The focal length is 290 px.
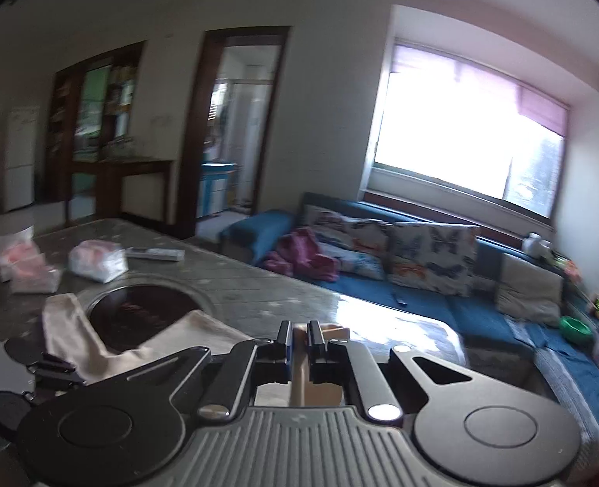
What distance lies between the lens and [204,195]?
10.519 feet

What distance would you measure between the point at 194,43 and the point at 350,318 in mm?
2714

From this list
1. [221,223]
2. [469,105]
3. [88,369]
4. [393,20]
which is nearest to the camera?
[88,369]

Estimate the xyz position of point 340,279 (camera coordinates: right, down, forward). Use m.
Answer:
(0.230, 0.200, 1.593)

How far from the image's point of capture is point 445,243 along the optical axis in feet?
5.66

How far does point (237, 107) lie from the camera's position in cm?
404.6

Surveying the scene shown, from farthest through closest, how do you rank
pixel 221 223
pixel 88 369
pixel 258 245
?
pixel 221 223
pixel 258 245
pixel 88 369

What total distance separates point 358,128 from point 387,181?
737mm

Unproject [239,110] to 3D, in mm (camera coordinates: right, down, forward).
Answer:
(-915, -2049, 4058)

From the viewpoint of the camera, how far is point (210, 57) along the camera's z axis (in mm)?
2156

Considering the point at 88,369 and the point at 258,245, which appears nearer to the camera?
the point at 88,369

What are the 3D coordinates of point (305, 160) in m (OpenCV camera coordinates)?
(0.042, -0.618, 2.113)

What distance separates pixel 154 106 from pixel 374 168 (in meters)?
2.19

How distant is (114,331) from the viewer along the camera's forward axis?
39.6 cm

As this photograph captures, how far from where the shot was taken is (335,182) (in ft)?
6.86

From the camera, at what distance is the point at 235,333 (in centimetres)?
46.2

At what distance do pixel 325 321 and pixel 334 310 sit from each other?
0.06m

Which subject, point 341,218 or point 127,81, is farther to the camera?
point 127,81

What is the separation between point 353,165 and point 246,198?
286.5 centimetres

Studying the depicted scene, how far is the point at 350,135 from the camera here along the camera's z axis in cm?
198.6

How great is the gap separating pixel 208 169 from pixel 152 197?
0.77m

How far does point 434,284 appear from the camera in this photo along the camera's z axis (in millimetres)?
1693

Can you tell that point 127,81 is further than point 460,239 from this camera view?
Yes
